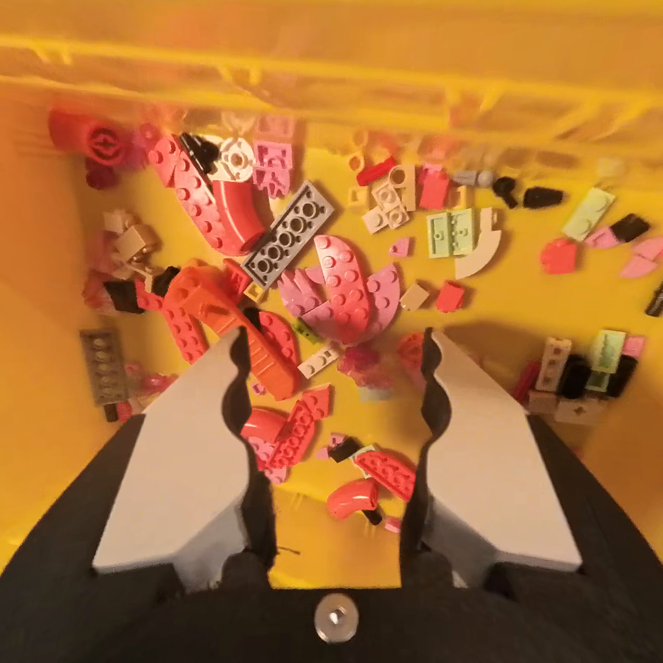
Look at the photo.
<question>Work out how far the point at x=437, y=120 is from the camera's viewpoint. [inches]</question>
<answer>Around 3.7 in.</answer>
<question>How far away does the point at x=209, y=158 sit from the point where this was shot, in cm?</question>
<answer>Around 16.3 cm.</answer>
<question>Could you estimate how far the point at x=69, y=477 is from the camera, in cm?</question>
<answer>Around 21.3 cm.</answer>
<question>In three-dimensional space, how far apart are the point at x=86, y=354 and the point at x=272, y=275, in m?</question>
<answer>Around 0.124 m.</answer>
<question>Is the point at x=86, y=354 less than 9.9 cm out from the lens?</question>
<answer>No.</answer>
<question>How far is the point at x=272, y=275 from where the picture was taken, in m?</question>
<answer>Around 0.171 m.</answer>
